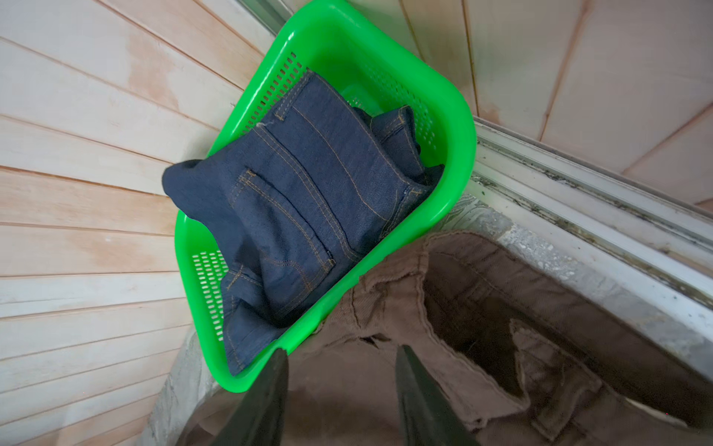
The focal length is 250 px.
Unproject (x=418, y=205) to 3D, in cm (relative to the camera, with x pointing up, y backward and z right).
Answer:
(1.0, -19.4, 6.1)

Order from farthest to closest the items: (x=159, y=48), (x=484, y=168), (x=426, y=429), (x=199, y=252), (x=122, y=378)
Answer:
(x=122, y=378) → (x=199, y=252) → (x=159, y=48) → (x=484, y=168) → (x=426, y=429)

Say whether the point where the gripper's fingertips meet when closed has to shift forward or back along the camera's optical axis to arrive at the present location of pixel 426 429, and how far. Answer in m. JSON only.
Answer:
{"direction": "back", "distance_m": 0.030}

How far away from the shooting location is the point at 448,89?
0.18 metres

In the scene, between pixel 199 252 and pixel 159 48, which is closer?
pixel 159 48

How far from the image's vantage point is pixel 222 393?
1.408ft

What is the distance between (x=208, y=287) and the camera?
13.86 inches

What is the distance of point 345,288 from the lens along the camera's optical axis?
0.682 ft

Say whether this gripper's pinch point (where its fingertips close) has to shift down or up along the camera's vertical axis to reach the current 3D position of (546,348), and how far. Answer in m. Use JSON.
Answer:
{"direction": "down", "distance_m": 0.043}

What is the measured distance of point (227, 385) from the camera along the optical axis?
0.28m

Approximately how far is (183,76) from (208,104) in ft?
0.14

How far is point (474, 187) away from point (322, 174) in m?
0.16

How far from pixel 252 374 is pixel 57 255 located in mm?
312

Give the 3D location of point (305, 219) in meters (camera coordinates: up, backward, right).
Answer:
(0.000, -0.282, -0.039)

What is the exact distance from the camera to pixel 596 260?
21.0 centimetres

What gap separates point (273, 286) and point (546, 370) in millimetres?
277

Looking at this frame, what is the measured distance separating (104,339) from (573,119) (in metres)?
0.70

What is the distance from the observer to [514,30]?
0.530 feet

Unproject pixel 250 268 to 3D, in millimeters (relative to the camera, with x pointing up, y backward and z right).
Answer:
(-62, -337, -121)

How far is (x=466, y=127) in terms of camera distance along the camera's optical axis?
0.555ft

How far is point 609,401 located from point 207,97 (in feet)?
1.60

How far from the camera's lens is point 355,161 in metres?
0.22

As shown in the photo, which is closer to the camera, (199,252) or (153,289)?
(199,252)

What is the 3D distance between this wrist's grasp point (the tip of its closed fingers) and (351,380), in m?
0.23

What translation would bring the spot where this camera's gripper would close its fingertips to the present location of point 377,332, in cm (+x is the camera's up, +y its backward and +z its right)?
(-2.1, -7.3, 2.7)

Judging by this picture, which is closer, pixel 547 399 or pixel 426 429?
pixel 426 429

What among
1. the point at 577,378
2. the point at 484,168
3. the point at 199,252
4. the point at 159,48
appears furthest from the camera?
the point at 199,252
